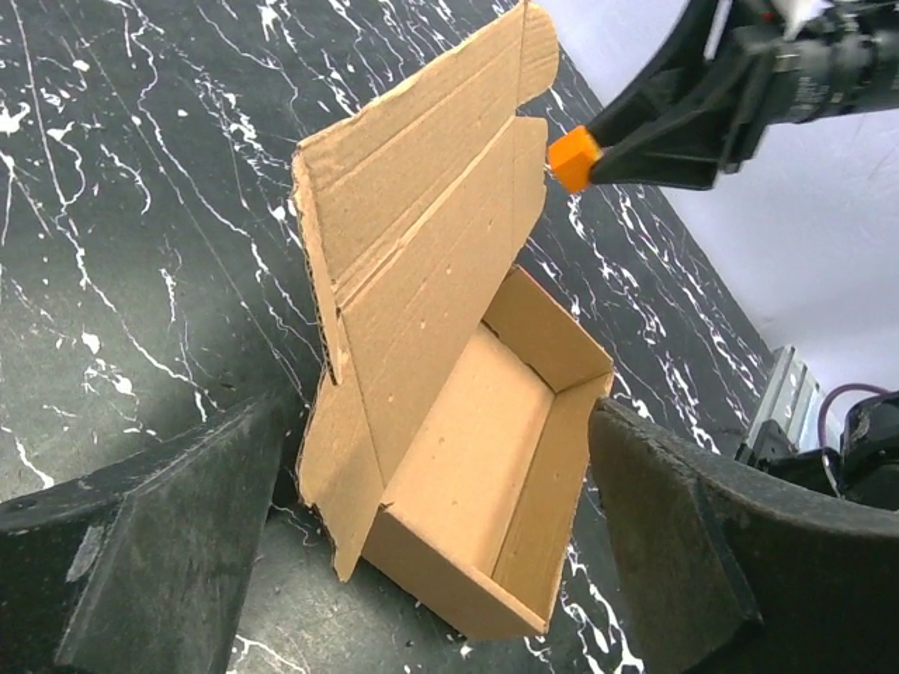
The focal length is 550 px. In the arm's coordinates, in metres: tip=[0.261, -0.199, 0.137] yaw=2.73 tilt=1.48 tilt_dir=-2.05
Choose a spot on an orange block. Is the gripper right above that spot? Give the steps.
Orange block: at (576, 150)
Going straight down, the gripper lands at: (359, 454)
Error right in the image ≈ 0.135 m
Error up in the image ≈ 0.246 m
Image right, in the arm's axes = (cos(yaw), sin(yaw)) = (cos(2.73), sin(2.73)) = (-0.916, 0.400)
Image up, in the arm's axes = (-sin(yaw), cos(yaw)) = (-0.400, -0.916)
Move = error right × image right + error up × image up = 0.135 × (-0.916, 0.400) + 0.246 × (-0.400, -0.916) = (-0.222, -0.171) m
Goal = tip + move = (0.261, -0.199) + (-0.222, -0.171) = (0.039, -0.370) m
Length of the move = √((-0.222)² + (-0.171)²) = 0.280 m
Lined up (within 0.02 m)? 0.280 ≥ 0.02, so no
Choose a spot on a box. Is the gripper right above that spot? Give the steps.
Box: at (419, 193)
Going straight down, the gripper lands at: (359, 454)
Error right in the image ≈ -0.008 m, after correcting for the viewing angle (in raw pixels, the point is right of the landing spot)
Error up in the image ≈ 0.081 m
Image right, in the arm's axes = (cos(yaw), sin(yaw)) = (cos(2.73), sin(2.73)) = (-0.916, 0.400)
Image up, in the arm's axes = (-sin(yaw), cos(yaw)) = (-0.400, -0.916)
Move = error right × image right + error up × image up = -0.008 × (-0.916, 0.400) + 0.081 × (-0.400, -0.916) = (-0.025, -0.077) m
Goal = tip + move = (0.261, -0.199) + (-0.025, -0.077) = (0.236, -0.276) m
Length of the move = √((-0.025)² + (-0.077)²) = 0.081 m
Lined up (within 0.02 m)? 0.081 ≥ 0.02, so no
